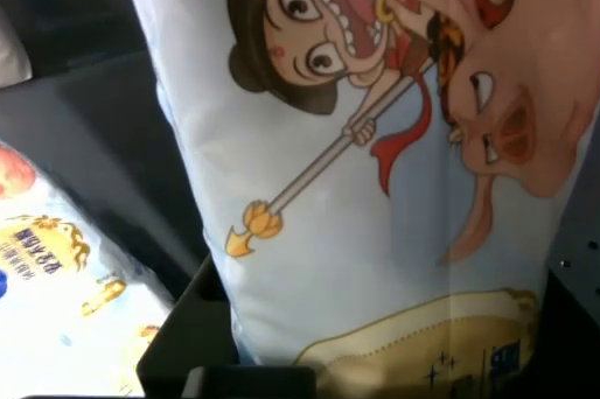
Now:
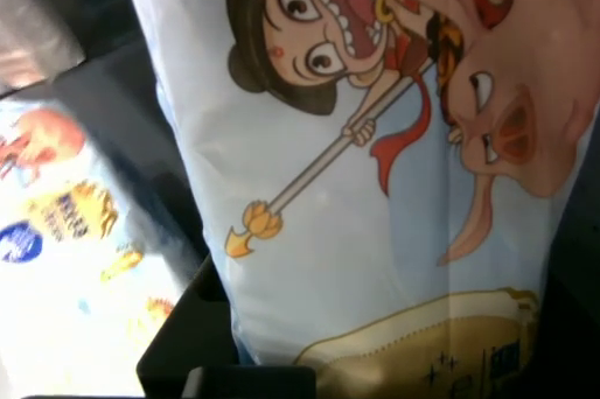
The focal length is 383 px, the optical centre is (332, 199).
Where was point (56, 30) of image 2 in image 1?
[7, 44]
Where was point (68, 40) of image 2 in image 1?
[18, 54]
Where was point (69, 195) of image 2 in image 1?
[29, 230]
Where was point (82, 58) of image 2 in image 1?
[31, 75]
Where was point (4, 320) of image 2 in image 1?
out of view
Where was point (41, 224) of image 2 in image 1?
[1, 262]
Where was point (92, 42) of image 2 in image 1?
[42, 60]
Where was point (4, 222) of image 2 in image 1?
out of view
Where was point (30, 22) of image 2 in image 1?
out of view
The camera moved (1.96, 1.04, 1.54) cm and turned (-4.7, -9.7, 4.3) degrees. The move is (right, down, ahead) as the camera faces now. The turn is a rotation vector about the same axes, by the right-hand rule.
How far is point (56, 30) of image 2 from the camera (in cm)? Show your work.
Same point in image 1: (7, 44)
Lens distortion: small
Without the rotation = (7, 44) rotated by (4.7, 9.7, -4.3) degrees = (87, 48)
Parallax in x = 87 - 56 = 31 px
Pixels from centre = 87 - 332 = -245 px
Depth = (focal length × move right - pixels from centre × move ahead) / parallax = (383 × 1.96 - (-245) × 1.54) / 31 = (750.68 - (-377.3)) / 31 = 1127.98 / 31 = 36.4 cm
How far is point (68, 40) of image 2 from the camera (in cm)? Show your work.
Same point in image 1: (18, 54)
Lens distortion: small
Without the rotation = (18, 54) rotated by (4.7, 9.7, -4.3) degrees = (97, 56)
Parallax in x = 97 - 68 = 29 px
Pixels from centre = 97 - 332 = -235 px
Depth = (focal length × move right - pixels from centre × move ahead) / parallax = (383 × 1.96 - (-235) × 1.54) / 29 = (750.68 - (-361.9)) / 29 = 1112.58 / 29 = 38.4 cm
